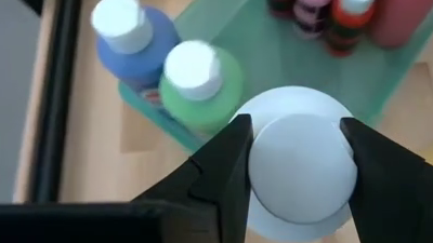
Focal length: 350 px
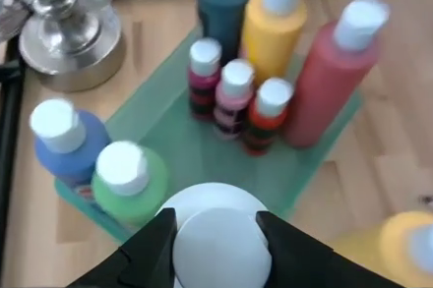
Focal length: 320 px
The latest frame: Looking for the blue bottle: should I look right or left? left
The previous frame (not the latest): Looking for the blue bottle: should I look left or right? left
